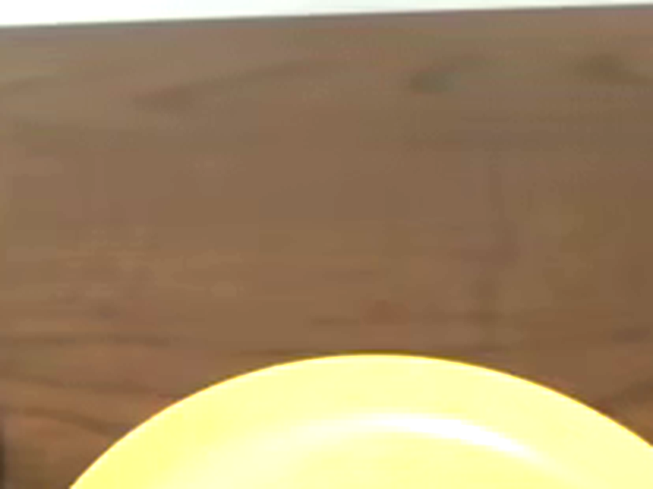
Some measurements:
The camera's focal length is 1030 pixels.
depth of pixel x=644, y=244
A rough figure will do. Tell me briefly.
The scene depth at pixel x=644, y=244 is 41 cm.
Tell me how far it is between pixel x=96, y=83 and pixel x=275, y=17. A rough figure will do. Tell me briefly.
The distance from pixel x=96, y=83 to pixel x=275, y=17 is 12 cm.
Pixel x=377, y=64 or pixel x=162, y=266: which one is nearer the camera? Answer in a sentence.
Of pixel x=162, y=266 and pixel x=377, y=64, the one nearer the lens is pixel x=162, y=266.
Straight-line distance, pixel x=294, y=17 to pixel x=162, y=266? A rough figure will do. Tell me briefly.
Pixel x=294, y=17 and pixel x=162, y=266 sit about 25 cm from each other.
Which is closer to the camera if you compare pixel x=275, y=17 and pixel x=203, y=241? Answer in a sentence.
Between pixel x=275, y=17 and pixel x=203, y=241, the one more in the foreground is pixel x=203, y=241.
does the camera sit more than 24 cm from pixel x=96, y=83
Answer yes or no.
yes
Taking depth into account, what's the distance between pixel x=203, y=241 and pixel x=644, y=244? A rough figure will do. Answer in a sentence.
The direct distance between pixel x=203, y=241 and pixel x=644, y=244 works out to 18 cm.
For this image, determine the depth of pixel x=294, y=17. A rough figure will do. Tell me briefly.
The z-distance from the camera to pixel x=294, y=17 is 61 cm.
